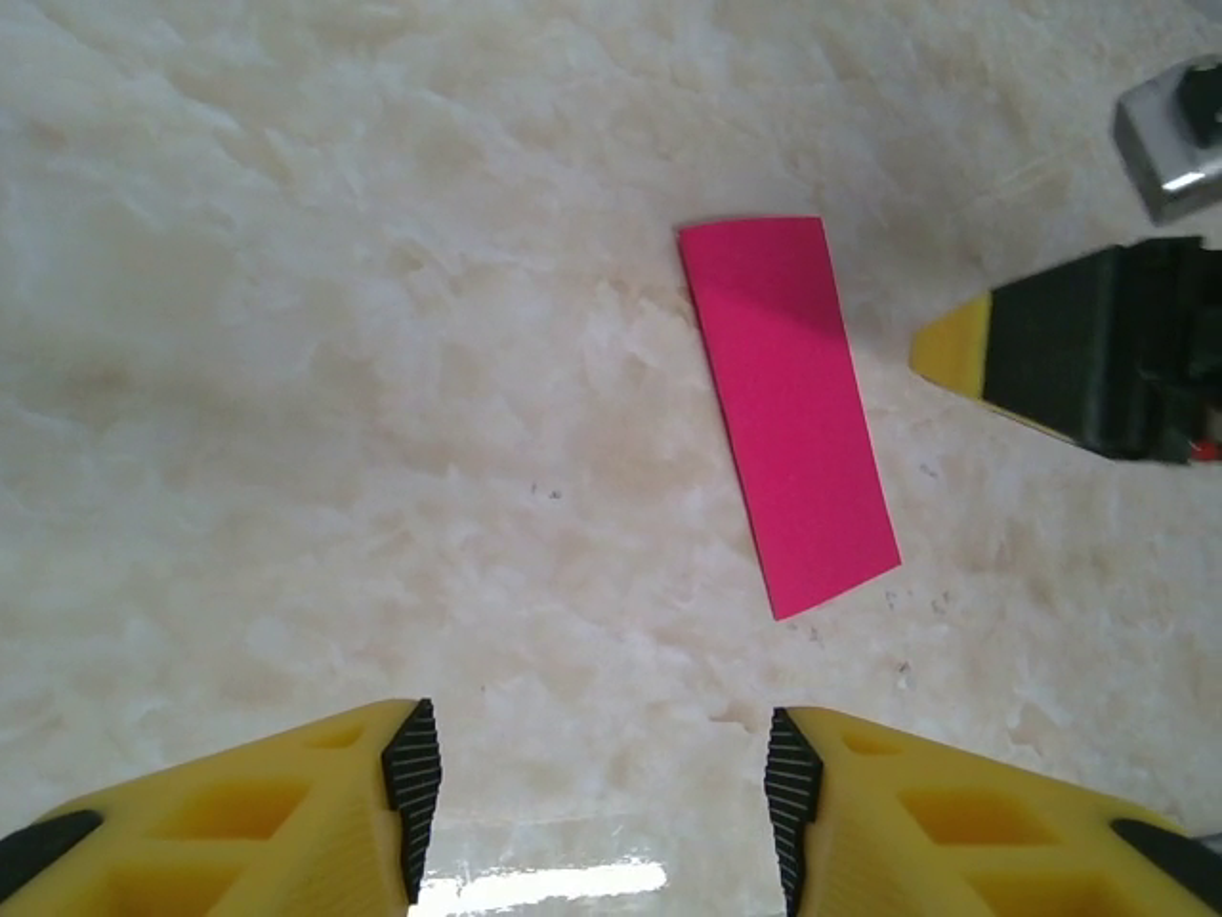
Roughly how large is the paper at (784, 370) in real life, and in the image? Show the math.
Actual size ≈ 19.4 cm
Edge pixels: (747, 221), (841, 593)
Size in the image = √((841 − 747)² + (593 − 221)²) = 384 px
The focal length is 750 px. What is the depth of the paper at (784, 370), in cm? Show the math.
Depth = focal length × actual size / size in the image = 750 × 19.4 / 384 = 37.9 cm
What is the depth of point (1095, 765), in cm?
45.6
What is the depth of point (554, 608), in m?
0.304
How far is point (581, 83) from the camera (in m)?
0.348
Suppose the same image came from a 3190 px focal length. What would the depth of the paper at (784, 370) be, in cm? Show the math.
Depth = focal length × actual size / size in the image = 3190 × 19.4 / 384 = 161.2 cm
